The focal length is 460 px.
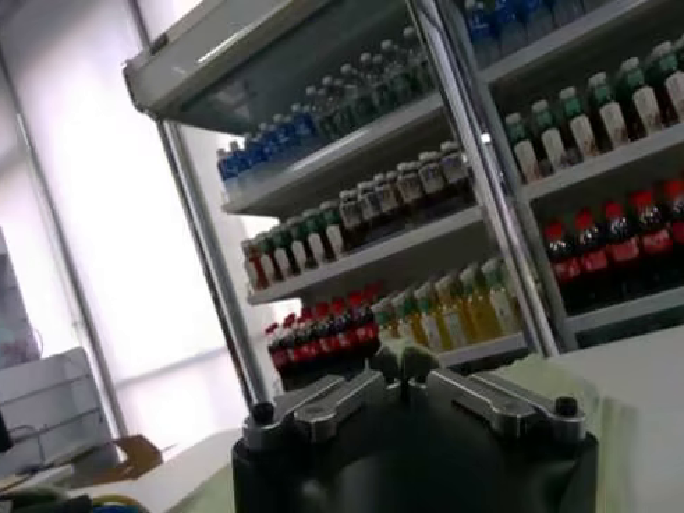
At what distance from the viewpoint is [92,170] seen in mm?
3008

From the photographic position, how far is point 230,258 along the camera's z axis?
251.4 cm

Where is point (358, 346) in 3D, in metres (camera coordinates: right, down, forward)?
(0.055, 0.276, 1.423)

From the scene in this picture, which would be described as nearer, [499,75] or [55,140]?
[499,75]

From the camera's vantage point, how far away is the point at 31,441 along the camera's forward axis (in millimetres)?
2909

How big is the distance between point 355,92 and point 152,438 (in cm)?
255.2

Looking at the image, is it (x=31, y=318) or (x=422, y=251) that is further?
(x=31, y=318)

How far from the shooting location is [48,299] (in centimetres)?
333.3

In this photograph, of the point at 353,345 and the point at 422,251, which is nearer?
the point at 353,345

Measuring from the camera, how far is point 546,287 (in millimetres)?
1126

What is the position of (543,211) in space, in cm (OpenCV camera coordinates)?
(62.5, -14.0, 137.3)

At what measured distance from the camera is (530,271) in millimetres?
1049

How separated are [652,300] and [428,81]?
83.5 cm

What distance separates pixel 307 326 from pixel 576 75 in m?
1.122

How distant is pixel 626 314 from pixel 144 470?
2701 mm

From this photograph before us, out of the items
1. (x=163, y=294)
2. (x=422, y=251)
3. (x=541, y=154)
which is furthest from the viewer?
(x=163, y=294)

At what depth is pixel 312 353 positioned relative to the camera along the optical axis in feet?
4.939

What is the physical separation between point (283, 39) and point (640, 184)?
1155mm

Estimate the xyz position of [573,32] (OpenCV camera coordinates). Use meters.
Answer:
(0.579, -0.560, 1.103)

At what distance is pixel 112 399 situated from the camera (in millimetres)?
3109

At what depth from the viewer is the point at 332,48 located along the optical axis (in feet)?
4.972

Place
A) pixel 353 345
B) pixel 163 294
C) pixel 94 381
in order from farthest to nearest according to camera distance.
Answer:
pixel 94 381, pixel 163 294, pixel 353 345

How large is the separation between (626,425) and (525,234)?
0.811 metres
